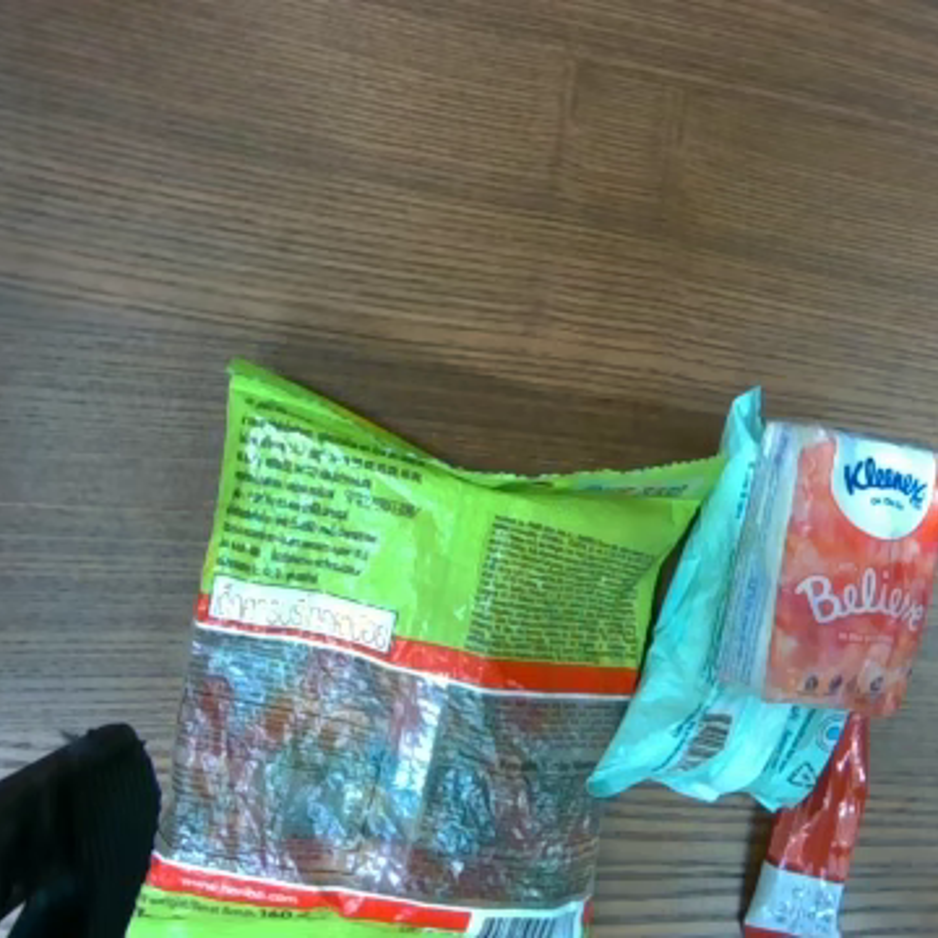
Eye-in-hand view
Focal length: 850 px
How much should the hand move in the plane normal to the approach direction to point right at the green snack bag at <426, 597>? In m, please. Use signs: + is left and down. 0.042, 0.060
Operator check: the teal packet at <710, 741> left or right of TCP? right
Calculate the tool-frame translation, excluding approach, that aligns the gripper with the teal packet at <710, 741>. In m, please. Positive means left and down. -0.038, 0.107
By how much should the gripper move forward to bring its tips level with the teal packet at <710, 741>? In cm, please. 11.6
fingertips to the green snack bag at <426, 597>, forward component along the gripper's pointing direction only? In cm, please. 12.0
